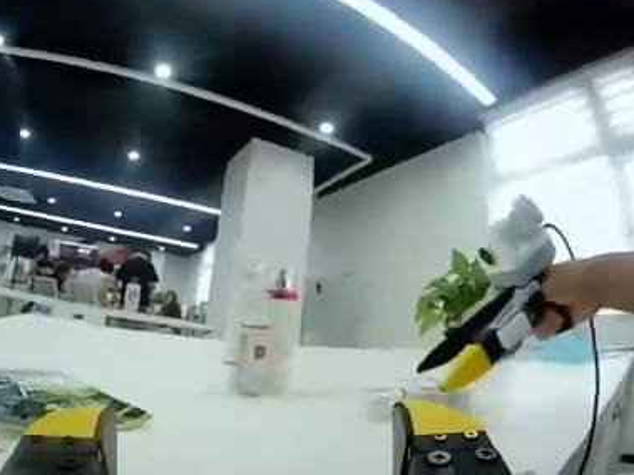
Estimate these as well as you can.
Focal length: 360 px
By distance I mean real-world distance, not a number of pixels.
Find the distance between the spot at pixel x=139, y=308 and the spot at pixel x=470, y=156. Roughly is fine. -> 333 centimetres
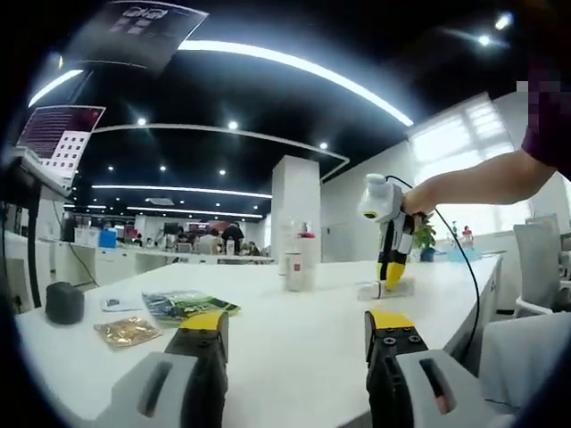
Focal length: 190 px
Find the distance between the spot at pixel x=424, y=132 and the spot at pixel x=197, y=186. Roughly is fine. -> 506 centimetres
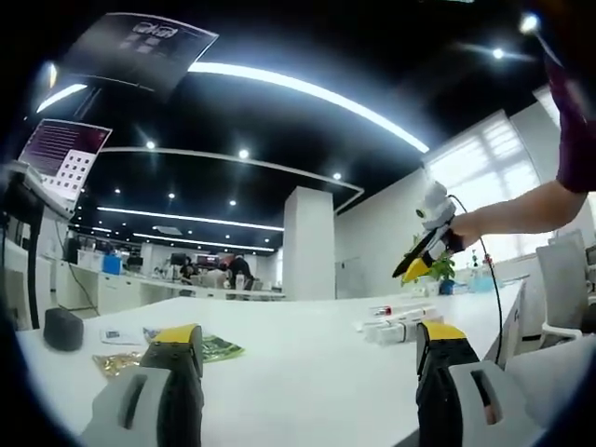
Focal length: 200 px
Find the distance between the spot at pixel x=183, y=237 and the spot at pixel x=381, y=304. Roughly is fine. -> 571 centimetres
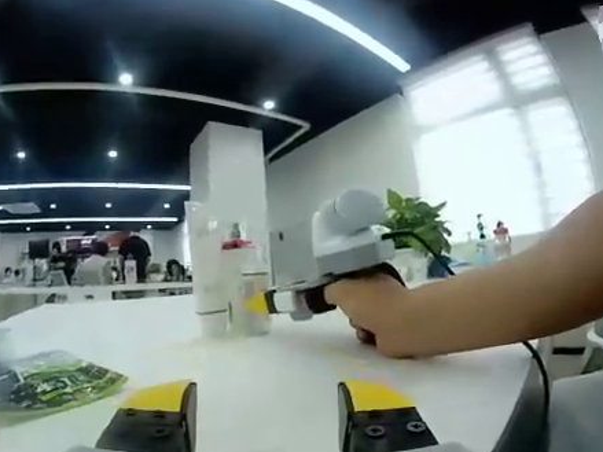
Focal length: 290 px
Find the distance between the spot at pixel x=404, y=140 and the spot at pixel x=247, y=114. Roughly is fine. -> 171 centimetres
